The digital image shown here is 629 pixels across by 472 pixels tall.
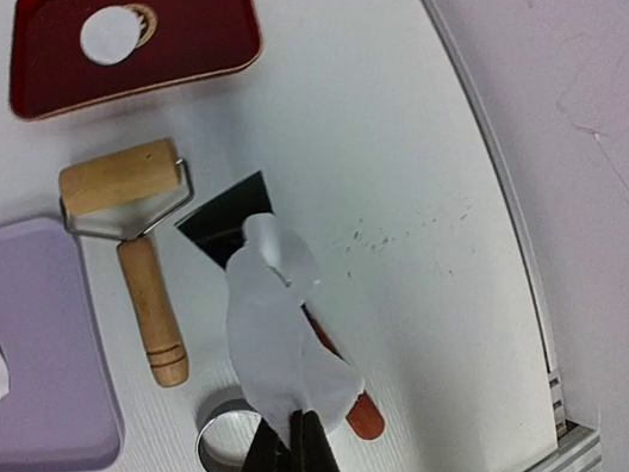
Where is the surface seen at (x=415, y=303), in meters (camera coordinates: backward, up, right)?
(-0.349, -0.059, 0.088)

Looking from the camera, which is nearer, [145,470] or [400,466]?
[145,470]

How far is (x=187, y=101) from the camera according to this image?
0.331m

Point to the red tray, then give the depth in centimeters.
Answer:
[199,16], 33.9 centimeters

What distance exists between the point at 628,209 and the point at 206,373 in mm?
367

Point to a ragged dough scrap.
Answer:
(276, 337)

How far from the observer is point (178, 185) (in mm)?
301

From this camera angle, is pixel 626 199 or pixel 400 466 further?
pixel 400 466

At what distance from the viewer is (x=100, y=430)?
11.37 inches

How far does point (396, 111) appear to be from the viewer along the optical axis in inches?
14.29

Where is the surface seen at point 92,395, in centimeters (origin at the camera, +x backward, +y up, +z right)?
(-29.1, -13.5, -18.4)

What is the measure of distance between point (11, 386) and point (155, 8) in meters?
0.376

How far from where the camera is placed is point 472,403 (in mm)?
350

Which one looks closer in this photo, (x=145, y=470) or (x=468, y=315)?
(x=145, y=470)

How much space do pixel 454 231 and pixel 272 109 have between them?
197 mm

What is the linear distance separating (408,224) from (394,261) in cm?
3.5

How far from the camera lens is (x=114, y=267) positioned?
1.009 ft

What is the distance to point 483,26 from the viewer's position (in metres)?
0.349

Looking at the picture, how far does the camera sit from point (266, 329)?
113 millimetres
